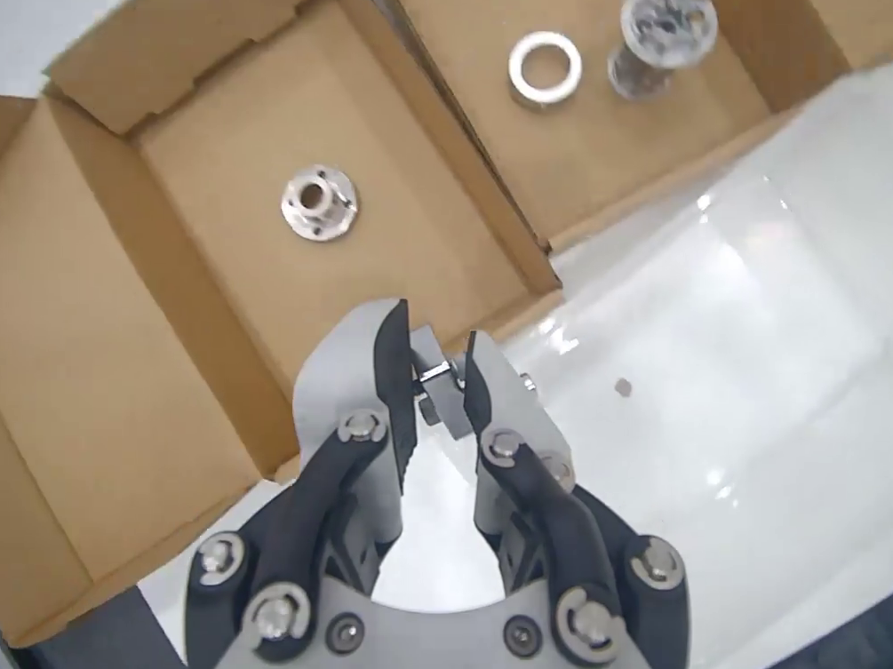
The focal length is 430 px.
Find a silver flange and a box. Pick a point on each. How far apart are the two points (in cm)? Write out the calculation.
Silver flange: pixel (319, 201), depth ≈ 31.4 cm
Box: pixel (90, 308), depth ≈ 28.1 cm
Gap across the image ≈ 17.1 cm
Depth gap = 31.4 - 28.1 = 3.3 cm
Total distance = √(gap across the image² + depth gap²) = √(17.1² + 3.3²) = 17.4 cm
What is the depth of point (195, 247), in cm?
32.4
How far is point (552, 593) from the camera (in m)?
0.065
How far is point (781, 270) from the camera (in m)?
0.295
